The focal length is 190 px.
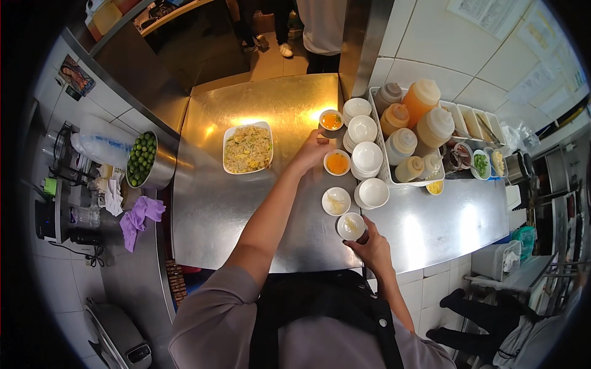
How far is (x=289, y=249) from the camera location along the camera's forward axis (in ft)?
1.608

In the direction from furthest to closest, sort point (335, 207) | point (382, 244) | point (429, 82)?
point (335, 207)
point (382, 244)
point (429, 82)

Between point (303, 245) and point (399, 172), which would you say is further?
point (303, 245)

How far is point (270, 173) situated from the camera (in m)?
0.532

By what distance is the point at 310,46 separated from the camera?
88.2cm

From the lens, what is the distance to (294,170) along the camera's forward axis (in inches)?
15.81

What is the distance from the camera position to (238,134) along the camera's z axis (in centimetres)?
50.3

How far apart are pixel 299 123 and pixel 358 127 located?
0.622 feet

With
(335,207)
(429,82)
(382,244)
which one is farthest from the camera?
(335,207)

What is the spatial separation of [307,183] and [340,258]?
0.236 meters

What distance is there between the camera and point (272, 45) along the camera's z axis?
184.1 cm

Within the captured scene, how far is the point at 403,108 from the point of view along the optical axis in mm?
368

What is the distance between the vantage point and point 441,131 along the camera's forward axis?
307mm

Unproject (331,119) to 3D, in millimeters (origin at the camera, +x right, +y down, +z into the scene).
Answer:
(54, -181, 538)

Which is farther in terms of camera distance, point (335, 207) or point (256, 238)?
point (335, 207)

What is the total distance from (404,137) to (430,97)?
11.3cm

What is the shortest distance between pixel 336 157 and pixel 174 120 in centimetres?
59.1

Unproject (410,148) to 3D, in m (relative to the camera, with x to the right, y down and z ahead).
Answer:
(0.211, -0.070, 0.369)

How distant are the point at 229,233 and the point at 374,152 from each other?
437 mm

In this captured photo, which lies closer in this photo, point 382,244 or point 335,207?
point 382,244

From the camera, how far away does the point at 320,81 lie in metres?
0.592

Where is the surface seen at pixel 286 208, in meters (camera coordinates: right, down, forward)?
(-0.056, 0.059, 0.409)

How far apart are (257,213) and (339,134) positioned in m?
0.332
